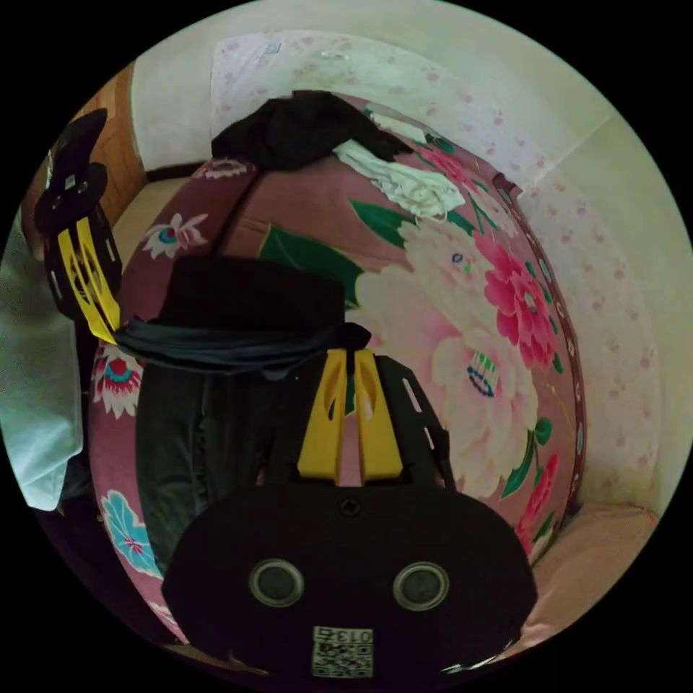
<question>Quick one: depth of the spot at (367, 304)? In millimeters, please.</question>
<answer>Depth: 329 mm.</answer>
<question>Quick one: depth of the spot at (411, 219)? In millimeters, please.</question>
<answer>Depth: 448 mm.</answer>
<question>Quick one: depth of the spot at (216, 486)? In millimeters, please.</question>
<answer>Depth: 189 mm.</answer>
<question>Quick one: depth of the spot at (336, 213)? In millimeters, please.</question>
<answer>Depth: 364 mm.</answer>
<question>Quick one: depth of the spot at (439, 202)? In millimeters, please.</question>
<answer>Depth: 484 mm.</answer>
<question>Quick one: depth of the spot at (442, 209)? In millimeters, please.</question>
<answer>Depth: 492 mm.</answer>
